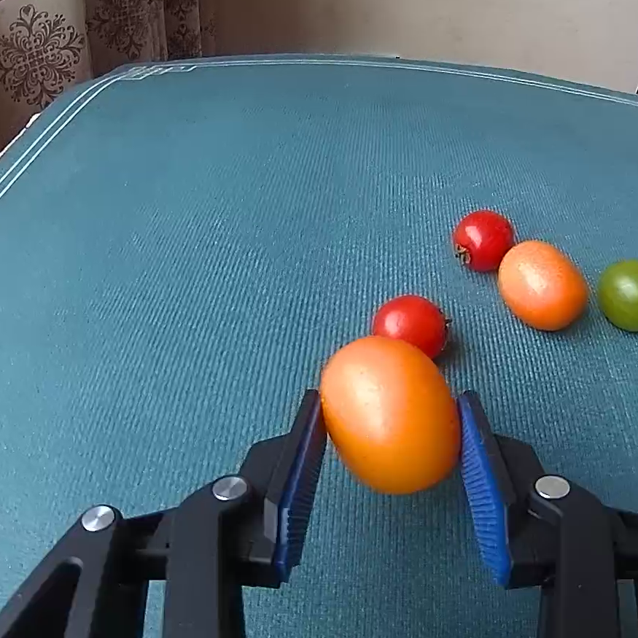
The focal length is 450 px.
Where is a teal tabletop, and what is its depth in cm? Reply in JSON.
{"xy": [173, 251], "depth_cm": 19.8}
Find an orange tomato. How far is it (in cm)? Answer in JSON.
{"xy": [390, 413], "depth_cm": 10.3}
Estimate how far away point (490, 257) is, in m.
0.202
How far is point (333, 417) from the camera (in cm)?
10.8
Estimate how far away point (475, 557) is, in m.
0.123
